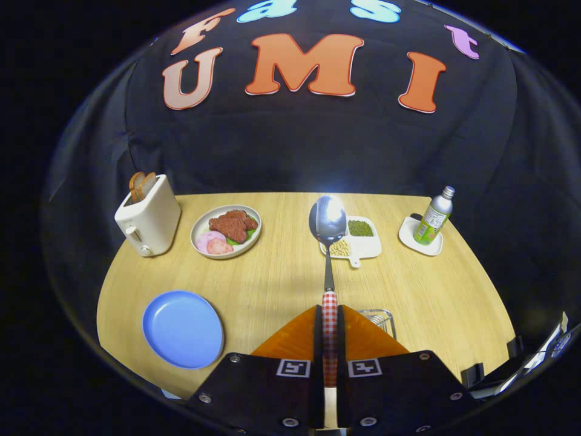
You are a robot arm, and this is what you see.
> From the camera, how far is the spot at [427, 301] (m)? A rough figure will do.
0.31m
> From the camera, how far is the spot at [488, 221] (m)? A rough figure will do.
0.54m
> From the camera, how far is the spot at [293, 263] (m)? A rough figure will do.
0.45m
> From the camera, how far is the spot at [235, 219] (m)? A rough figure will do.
0.54m
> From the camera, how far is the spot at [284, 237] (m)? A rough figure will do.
0.52m
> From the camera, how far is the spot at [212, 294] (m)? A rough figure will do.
0.38m
